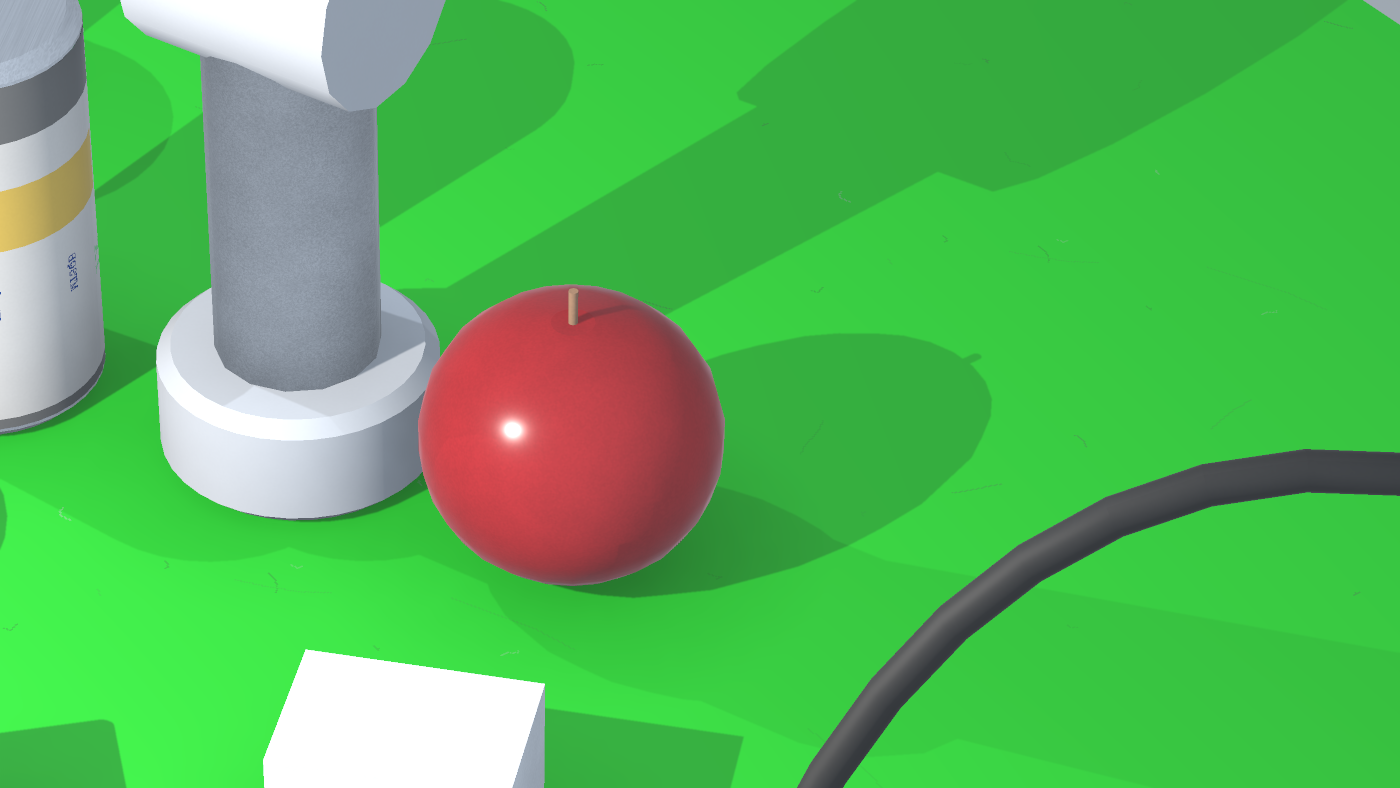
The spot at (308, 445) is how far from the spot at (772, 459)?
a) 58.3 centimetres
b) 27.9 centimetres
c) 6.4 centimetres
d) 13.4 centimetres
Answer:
d
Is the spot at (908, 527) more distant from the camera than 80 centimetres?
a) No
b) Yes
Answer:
b
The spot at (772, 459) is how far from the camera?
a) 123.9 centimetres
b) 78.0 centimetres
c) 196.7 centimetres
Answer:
a
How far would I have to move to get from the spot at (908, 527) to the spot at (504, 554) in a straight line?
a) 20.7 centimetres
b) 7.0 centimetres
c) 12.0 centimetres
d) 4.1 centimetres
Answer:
c
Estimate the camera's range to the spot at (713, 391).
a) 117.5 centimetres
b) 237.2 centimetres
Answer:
a
